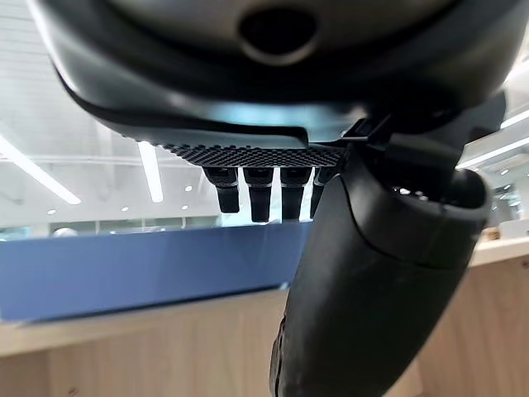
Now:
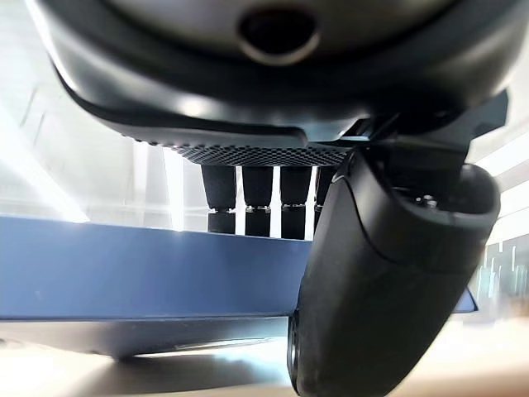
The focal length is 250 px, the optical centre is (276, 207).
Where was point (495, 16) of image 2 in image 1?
on the gripper
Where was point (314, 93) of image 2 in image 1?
on the gripper
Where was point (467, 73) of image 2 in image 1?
on the gripper
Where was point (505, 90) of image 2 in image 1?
on the gripper
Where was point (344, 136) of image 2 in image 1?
on the gripper
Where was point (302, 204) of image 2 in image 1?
hidden
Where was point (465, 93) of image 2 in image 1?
on the gripper
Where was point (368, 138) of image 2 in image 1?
on the gripper
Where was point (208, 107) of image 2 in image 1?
on the gripper
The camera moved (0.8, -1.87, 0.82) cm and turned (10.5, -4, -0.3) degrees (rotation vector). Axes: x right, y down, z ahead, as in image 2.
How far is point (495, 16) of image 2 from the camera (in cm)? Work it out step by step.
In image 1: it moves with the camera, so can't triangulate
Depth by eye ~ 4.0 cm
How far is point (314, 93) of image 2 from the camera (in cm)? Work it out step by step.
In image 1: it moves with the camera, so can't triangulate
Depth by eye ~ 4.9 cm
